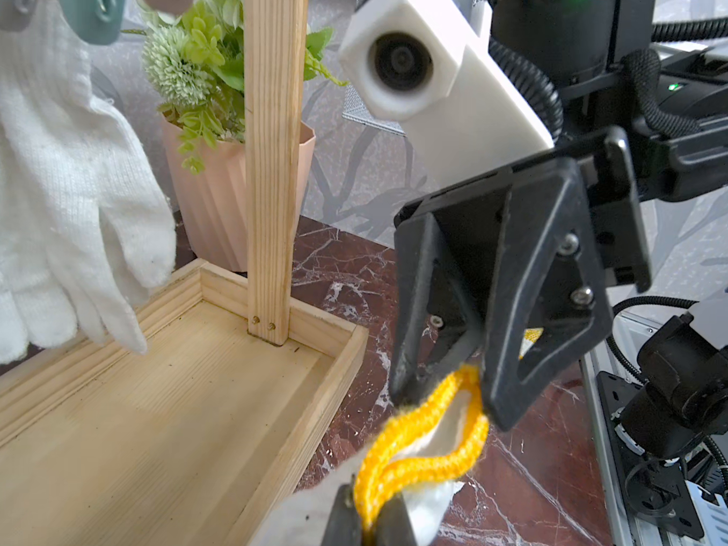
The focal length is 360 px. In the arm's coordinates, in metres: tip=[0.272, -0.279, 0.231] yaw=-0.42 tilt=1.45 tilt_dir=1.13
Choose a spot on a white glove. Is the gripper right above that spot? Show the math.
White glove: at (74, 142)
Where the gripper would land: (371, 502)
Error right in the image ~ -0.155 m
Error up in the image ~ 0.138 m
Image right, in the arm's axes = (cos(yaw), sin(yaw)) = (cos(-0.42), sin(-0.42)) = (0.913, -0.408)
Image up, in the arm's axes = (-sin(yaw), cos(yaw)) = (0.408, 0.913)
Move = error right * image right + error up * image up = -0.155 * (0.913, -0.408) + 0.138 * (0.408, 0.913) = (-0.085, 0.189) m
Goal = tip + move = (0.272, -0.279) + (-0.085, 0.189) = (0.187, -0.090) m
Distance to move = sqrt((-0.085)**2 + 0.189**2) = 0.207 m
Lined up (within 0.02 m)? 0.207 >= 0.02, so no
